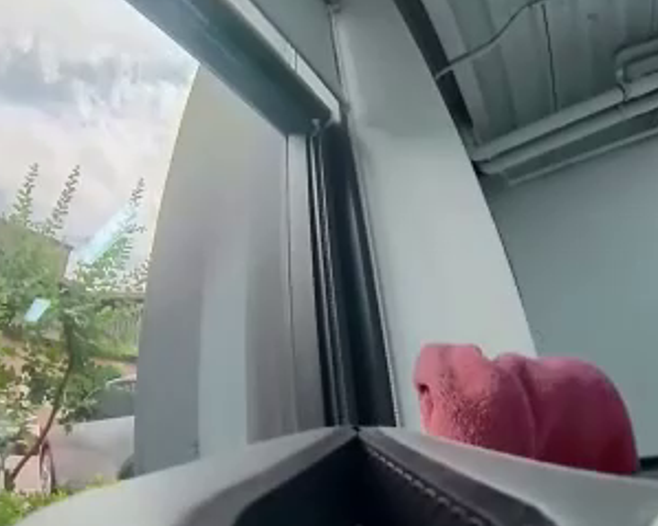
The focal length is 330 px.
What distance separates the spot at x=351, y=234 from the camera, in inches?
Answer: The camera is 23.2 in from the spot at x=351, y=234.
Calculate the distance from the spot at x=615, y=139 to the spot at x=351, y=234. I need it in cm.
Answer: I'd say 197.0 cm.
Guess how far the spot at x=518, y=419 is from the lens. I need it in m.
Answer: I'd say 0.087 m.
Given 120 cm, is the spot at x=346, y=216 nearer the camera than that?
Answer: Yep
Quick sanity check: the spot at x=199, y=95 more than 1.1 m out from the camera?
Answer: Yep
